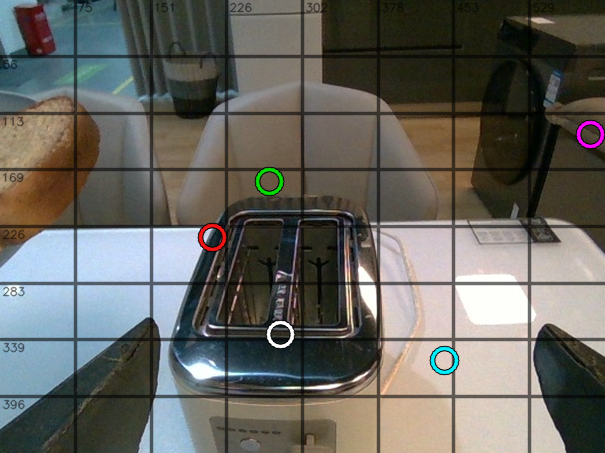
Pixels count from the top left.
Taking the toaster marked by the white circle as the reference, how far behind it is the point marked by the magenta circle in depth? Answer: 106.6 centimetres farther.
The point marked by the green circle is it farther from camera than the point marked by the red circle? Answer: Yes
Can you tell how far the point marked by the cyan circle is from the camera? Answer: 52.6 centimetres or so.
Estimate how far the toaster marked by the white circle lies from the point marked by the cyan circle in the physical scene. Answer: Roughly 29.3 centimetres in a straight line.
